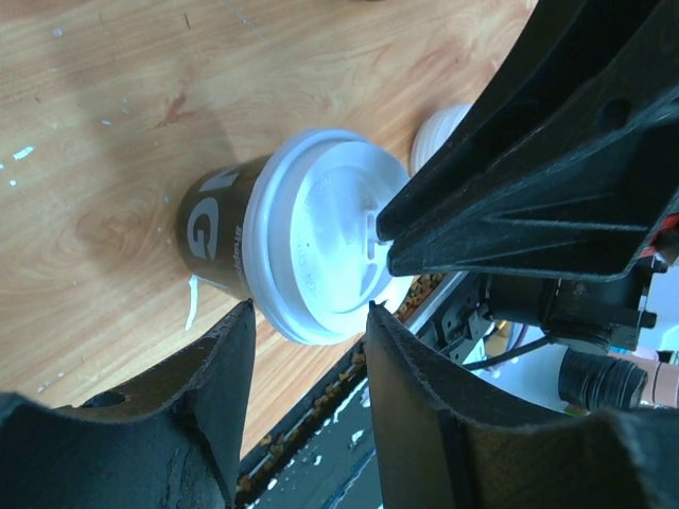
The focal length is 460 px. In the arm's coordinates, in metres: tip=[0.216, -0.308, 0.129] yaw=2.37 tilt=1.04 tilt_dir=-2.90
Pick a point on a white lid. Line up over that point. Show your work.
White lid: pixel (330, 180)
Spot straight below the gripper: (272, 304)
Offset right in the picture ≈ 0.020 m
Offset up in the picture ≈ 0.045 m
Picture right, in the arm's axes = (cos(yaw), sin(yaw)) = (cos(2.37), sin(2.37)) = (-0.717, 0.697)
Picture up, in the arm's axes = (-sin(yaw), cos(yaw)) = (-0.697, -0.717)
Move = offset right * picture right + offset up * picture up = 0.020 * (-0.717, 0.697) + 0.045 * (-0.697, -0.717) = (-0.046, -0.018) m
Target = tip + move = (0.216, -0.308) + (-0.046, -0.018) = (0.170, -0.326) m
Distance to move = sqrt((-0.046)^2 + (-0.018)^2) = 0.049 m
Lined up to begin with (within 0.02 m)? 0.049 >= 0.02, so no
